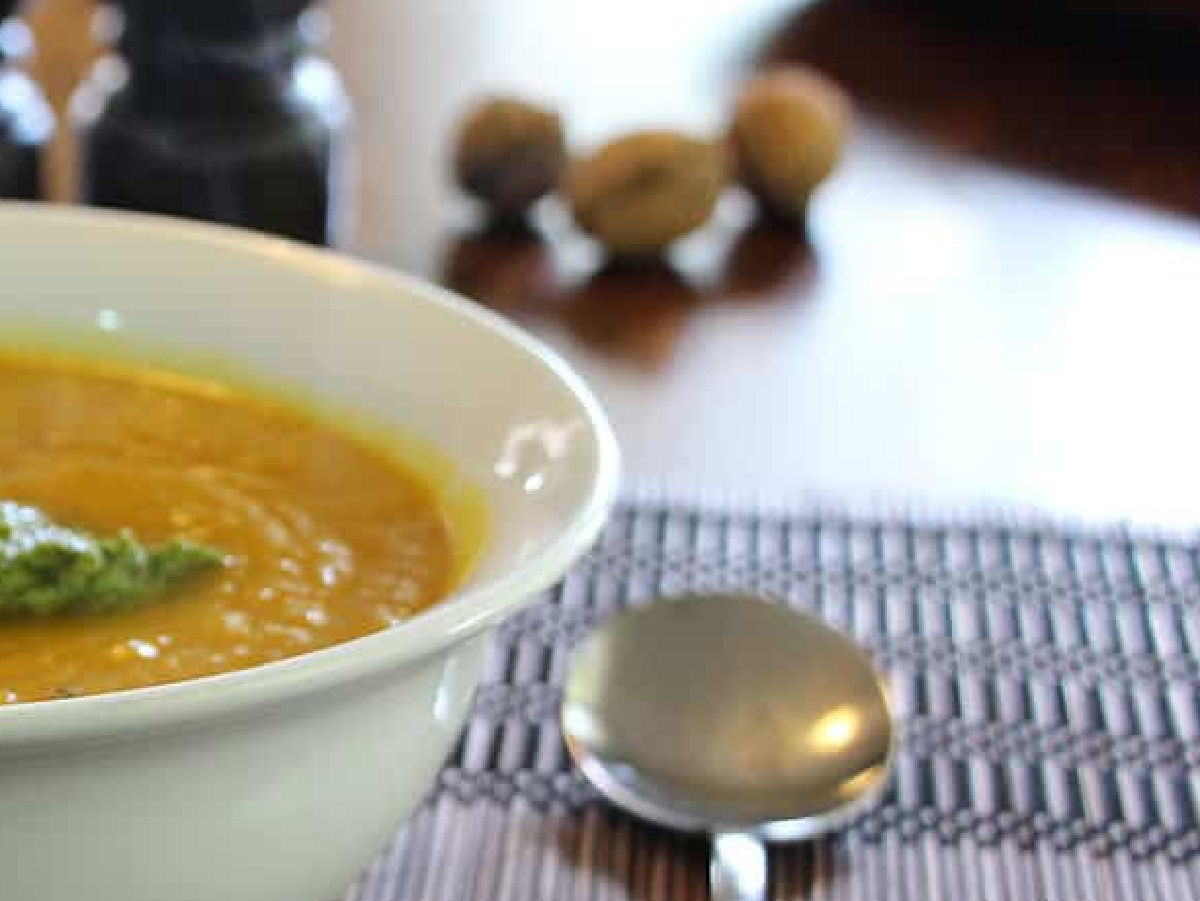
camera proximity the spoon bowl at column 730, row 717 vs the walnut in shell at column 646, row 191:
the spoon bowl
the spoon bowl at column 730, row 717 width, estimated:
4.4 cm
